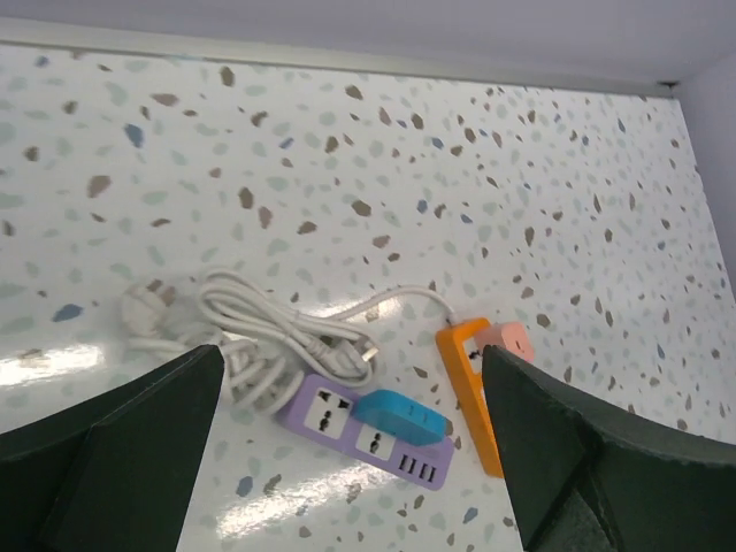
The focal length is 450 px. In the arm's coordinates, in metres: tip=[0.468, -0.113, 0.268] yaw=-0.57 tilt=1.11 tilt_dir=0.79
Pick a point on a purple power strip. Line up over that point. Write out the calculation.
Purple power strip: pixel (331, 416)
Spot straight below the gripper: (249, 369)
Gap right in the image: about 0.069 m
Gap up in the image: about -0.037 m
Image right, in the arm's axes = (cos(yaw), sin(yaw)) = (cos(-0.57), sin(-0.57)) = (0.842, -0.540)
Image up, in the arm's axes = (-sin(yaw), cos(yaw)) = (0.540, 0.842)
Move = gap right * image right + gap up * image up = 0.069 * (0.842, -0.540) + (-0.037) * (0.540, 0.842) = (0.038, -0.068) m
Goal = tip + move = (0.468, -0.113) + (0.038, -0.068) = (0.506, -0.181) m
Distance to move = sqrt(0.038^2 + (-0.068)^2) = 0.078 m
Lined up before moving (within 0.02 m)? 0.078 >= 0.02, so no
